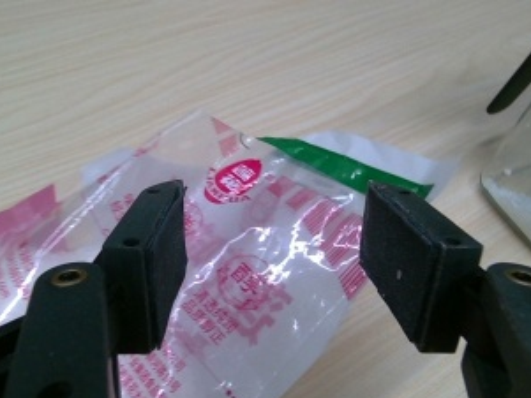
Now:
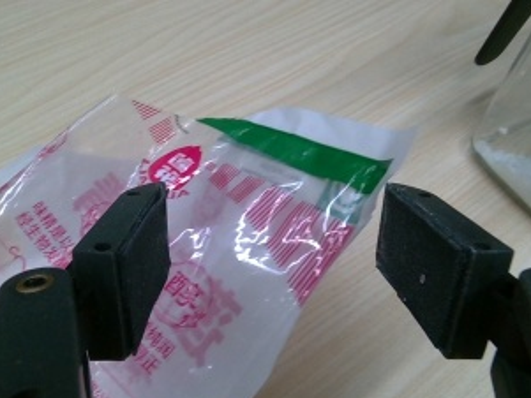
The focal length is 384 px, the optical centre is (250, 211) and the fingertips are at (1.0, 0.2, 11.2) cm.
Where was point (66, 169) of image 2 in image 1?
[153, 169]
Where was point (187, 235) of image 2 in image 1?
[253, 232]
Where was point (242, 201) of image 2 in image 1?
[299, 209]
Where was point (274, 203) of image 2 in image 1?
[328, 212]
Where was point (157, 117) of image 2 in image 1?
[226, 133]
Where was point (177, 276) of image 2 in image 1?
[241, 267]
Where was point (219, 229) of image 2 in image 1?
[279, 230]
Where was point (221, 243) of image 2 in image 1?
[281, 242]
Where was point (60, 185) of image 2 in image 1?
[147, 182]
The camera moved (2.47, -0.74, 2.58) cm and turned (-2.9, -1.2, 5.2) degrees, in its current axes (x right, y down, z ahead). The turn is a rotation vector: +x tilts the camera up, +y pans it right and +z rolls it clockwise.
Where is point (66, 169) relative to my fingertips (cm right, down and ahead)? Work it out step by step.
Same point in image 1: (153, 169)
Lens distortion: small
With the camera's turn undone = (153, 169) rotated by (2.9, 1.2, -5.2) degrees = (157, 158)
Parallax in x = 157 - 66 = 91 px
Pixels from centre = 157 - 250 = -93 px
Depth = (focal length × move right - pixels from centre × move ahead) / parallax = (384 × 2.47 - (-93) × 2.58) / 91 = (948.48 - (-239.94)) / 91 = 1188.42 / 91 = 13.1 cm
Right of the camera = (x - centre x) × depth / focal length = (66 - 250) × 13.1 / 384 = -6.3 cm
Down from the camera = (y - centre y) × depth / focal length = (169 - 211) × 13.1 / 384 = -1.4 cm
Offset = (right, down, depth) - fingertips = (-6.3, -1.4, 13.1) - (1.0, 0.2, 11.2) = (-7.3, -1.6, 1.9) cm
Between the fingers? no
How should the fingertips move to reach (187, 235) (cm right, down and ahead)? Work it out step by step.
Same point in image 1: (253, 232)
Lens distortion: small
With the camera's turn undone = (253, 232) rotated by (2.9, 1.2, -5.2) degrees = (262, 212)
Parallax in x = 262 - 187 = 75 px
Pixels from centre = 262 - 250 = 12 px
Depth = (focal length × move right - pixels from centre × move ahead) / parallax = (384 × 2.47 - 12 × 2.58) / 75 = (948.48 - 30.96) / 75 = 917.52 / 75 = 12.2 cm
Right of the camera = (x - centre x) × depth / focal length = (187 - 250) × 12.2 / 384 = -2.0 cm
Down from the camera = (y - centre y) × depth / focal length = (235 - 211) × 12.2 / 384 = 0.8 cm
Offset = (right, down, depth) - fingertips = (-2.0, 0.8, 12.2) - (1.0, 0.2, 11.2) = (-3.0, 0.6, 1.0) cm
Between the fingers? maybe
